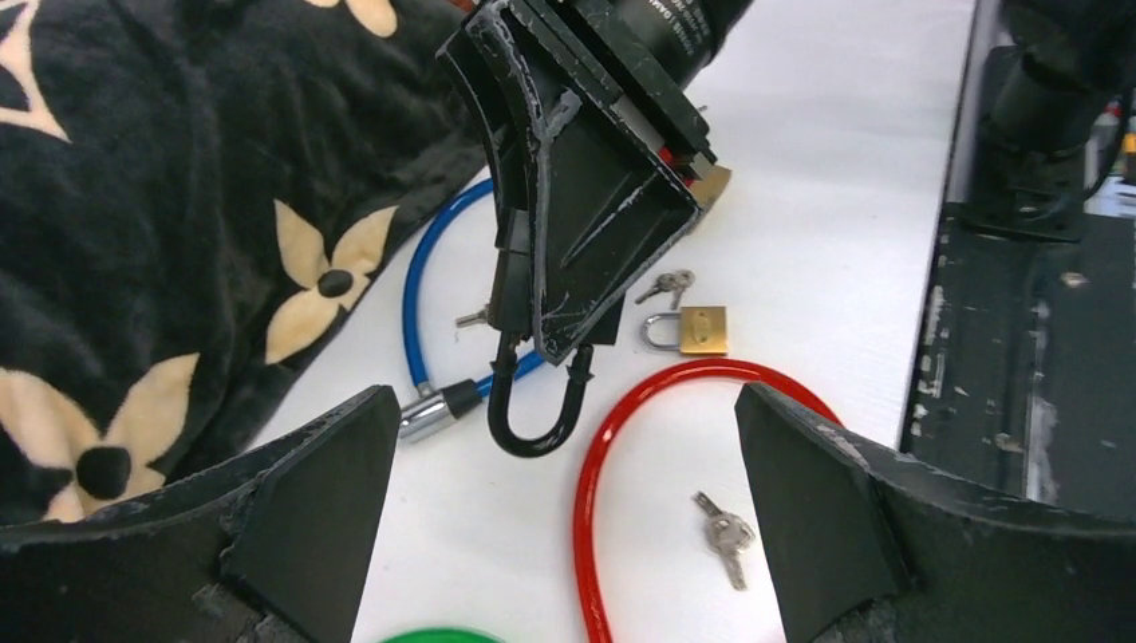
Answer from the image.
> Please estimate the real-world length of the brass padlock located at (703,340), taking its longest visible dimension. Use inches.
2.3 in
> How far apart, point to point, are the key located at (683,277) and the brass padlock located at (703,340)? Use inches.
2.3 in
